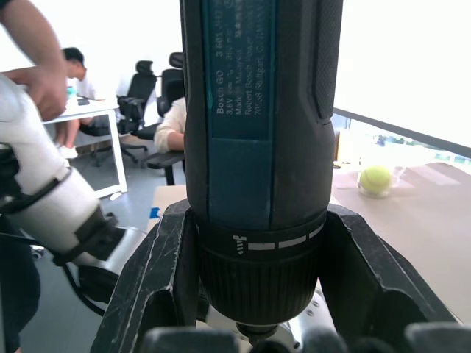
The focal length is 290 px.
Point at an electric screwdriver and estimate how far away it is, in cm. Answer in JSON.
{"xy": [260, 58], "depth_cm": 5.8}
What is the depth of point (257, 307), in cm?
8.1
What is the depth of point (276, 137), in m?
0.06
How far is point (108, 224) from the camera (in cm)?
27.9
